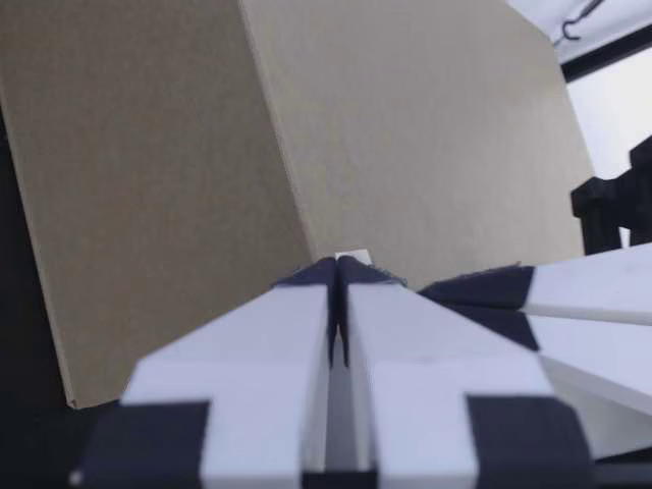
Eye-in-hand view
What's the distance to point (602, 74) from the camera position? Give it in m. Point (602, 74) has a depth from the camera of 0.678 meters.
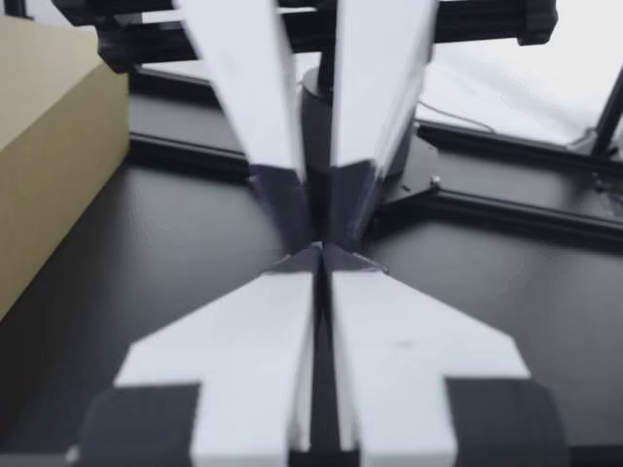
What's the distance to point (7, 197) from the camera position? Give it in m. Point (7, 197) has a depth from the camera of 0.411 meters.
